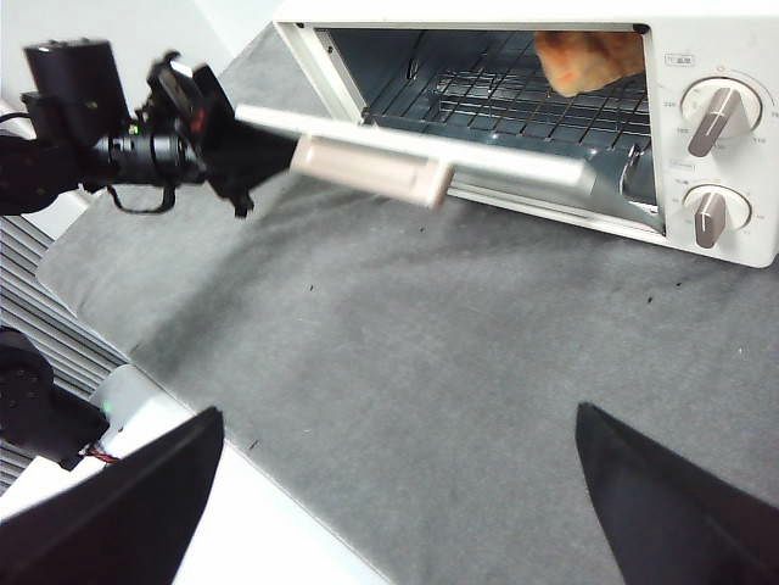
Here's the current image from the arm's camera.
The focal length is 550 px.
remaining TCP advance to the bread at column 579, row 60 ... 25.0 cm
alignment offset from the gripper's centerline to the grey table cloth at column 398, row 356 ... 0.1 cm to the left / 14.3 cm down
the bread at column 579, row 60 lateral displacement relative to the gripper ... 10.7 cm to the right
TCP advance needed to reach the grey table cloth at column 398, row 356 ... 29.9 cm
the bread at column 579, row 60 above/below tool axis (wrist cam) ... 8.1 cm up
